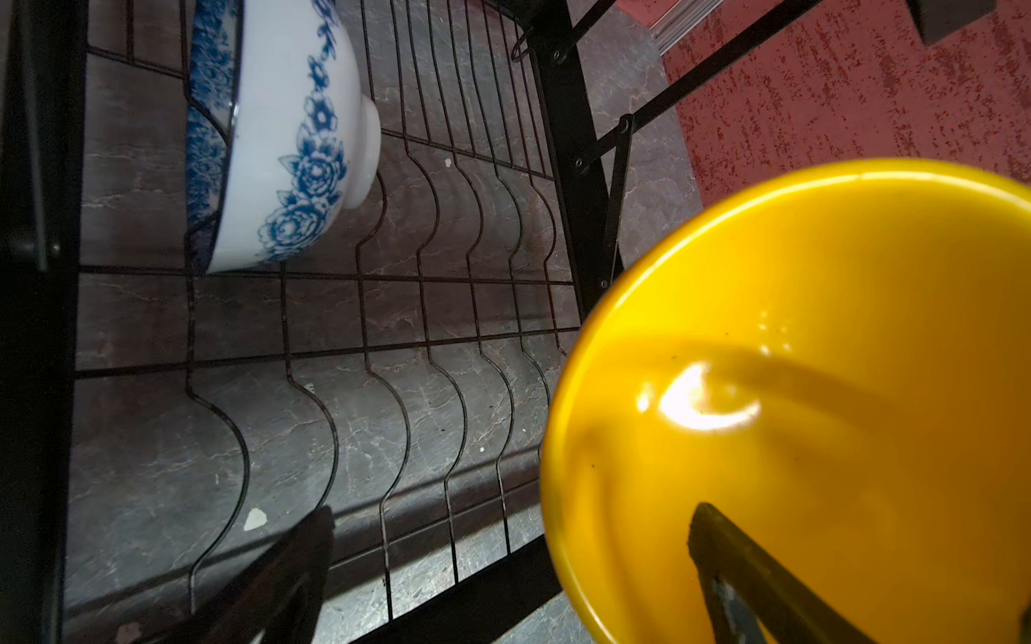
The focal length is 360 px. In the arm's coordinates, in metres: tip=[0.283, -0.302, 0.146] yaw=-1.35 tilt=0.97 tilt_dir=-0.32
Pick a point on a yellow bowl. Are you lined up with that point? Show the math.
Yellow bowl: pixel (796, 374)
Where the gripper would land if lowered straight down: (508, 529)
Offset right in the image ≈ 0.057 m
Offset up in the image ≈ 0.036 m
Image right, in the arm's axes = (cos(yaw), sin(yaw)) = (cos(-1.35), sin(-1.35)) = (0.219, -0.976)
Image up, in the arm's axes = (-sin(yaw), cos(yaw)) = (0.976, 0.219)
Move = offset right × image right + offset up × image up = 0.057 × (0.219, -0.976) + 0.036 × (0.976, 0.219) = (0.048, -0.048) m
Goal = tip + move = (0.283, -0.302) + (0.048, -0.048) = (0.331, -0.350) m
Distance to move = √(0.048² + (-0.048)²) = 0.068 m
Lined up (within 0.02 m)? 0.068 ≥ 0.02, so no
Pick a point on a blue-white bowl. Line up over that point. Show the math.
Blue-white bowl: pixel (281, 119)
Where the gripper would land if lowered straight down: (508, 529)
Offset right in the image ≈ -0.066 m
Offset up in the image ≈ 0.104 m
Image right, in the arm's axes = (cos(yaw), sin(yaw)) = (cos(-1.35), sin(-1.35)) = (0.219, -0.976)
Image up, in the arm's axes = (-sin(yaw), cos(yaw)) = (0.976, 0.219)
Move = offset right × image right + offset up × image up = -0.066 × (0.219, -0.976) + 0.104 × (0.976, 0.219) = (0.087, 0.087) m
Goal = tip + move = (0.283, -0.302) + (0.087, 0.087) = (0.370, -0.215) m
Distance to move = √(0.087² + 0.087²) = 0.123 m
Lined up before moving (within 0.02 m)? 0.123 ≥ 0.02, so no
